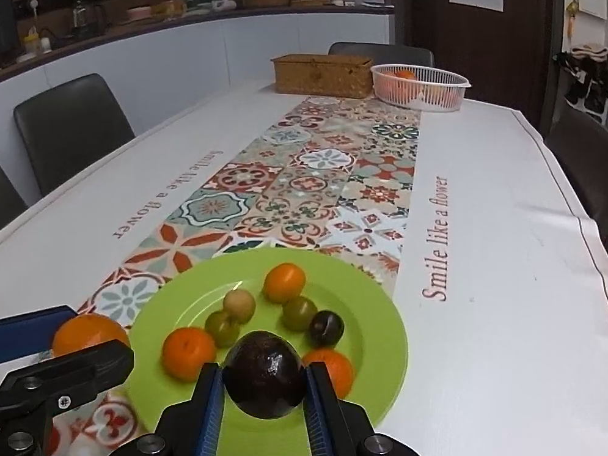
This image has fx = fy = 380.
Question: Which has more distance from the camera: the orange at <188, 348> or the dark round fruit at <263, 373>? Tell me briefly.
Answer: Farther: the orange

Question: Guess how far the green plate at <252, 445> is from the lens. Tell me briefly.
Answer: 22.2 centimetres from the camera.

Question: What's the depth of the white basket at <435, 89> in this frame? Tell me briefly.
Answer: Depth: 74.3 centimetres.

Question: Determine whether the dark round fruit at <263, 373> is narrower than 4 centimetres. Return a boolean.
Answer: True

